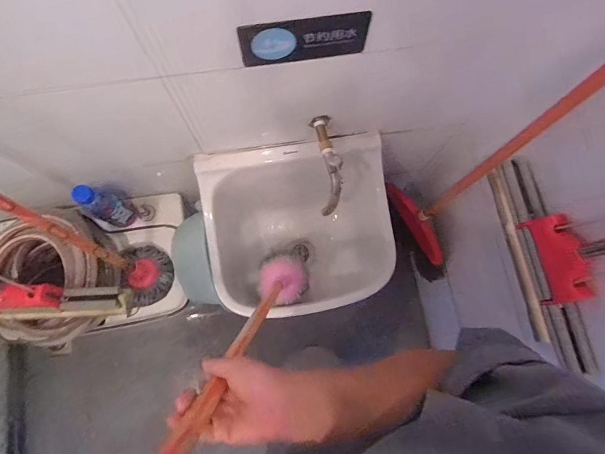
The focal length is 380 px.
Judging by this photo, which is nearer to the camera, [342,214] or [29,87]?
[29,87]

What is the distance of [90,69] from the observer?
0.62 meters

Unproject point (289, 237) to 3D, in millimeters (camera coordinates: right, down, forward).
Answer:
(-37, 29, 1104)

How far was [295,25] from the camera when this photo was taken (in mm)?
517

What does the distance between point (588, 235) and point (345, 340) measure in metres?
0.80

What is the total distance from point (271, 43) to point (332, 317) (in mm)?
928

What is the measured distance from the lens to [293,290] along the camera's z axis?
840mm

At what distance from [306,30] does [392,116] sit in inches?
14.13

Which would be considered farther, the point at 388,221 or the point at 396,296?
the point at 396,296

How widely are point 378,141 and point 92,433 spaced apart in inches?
52.14

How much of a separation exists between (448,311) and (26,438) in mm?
1373

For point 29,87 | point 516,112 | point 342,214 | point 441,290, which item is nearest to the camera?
point 29,87

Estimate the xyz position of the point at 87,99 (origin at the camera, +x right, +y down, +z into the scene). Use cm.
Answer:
(-37.8, -22.4, 67.6)

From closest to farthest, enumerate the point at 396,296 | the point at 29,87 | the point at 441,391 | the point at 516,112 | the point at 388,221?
the point at 441,391 → the point at 29,87 → the point at 516,112 → the point at 388,221 → the point at 396,296

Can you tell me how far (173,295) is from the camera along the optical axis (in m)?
1.30

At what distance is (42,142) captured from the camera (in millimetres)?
716

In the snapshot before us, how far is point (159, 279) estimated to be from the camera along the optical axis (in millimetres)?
970

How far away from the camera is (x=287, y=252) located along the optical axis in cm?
110.8

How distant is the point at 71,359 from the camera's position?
1.31 metres

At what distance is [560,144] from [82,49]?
0.76m

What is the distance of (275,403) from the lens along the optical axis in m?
0.35

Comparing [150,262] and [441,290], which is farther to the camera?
[441,290]

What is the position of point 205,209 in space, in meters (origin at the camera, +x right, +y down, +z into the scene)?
(-0.217, -0.038, 0.861)
